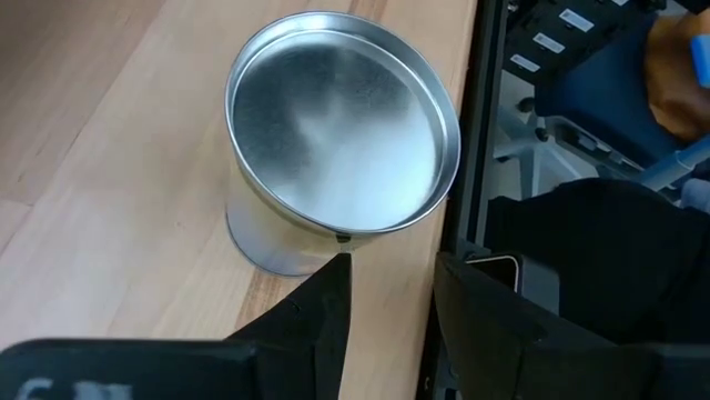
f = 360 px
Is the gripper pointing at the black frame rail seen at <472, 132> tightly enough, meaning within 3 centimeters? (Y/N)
N
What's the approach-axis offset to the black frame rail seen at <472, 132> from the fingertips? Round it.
6 inches
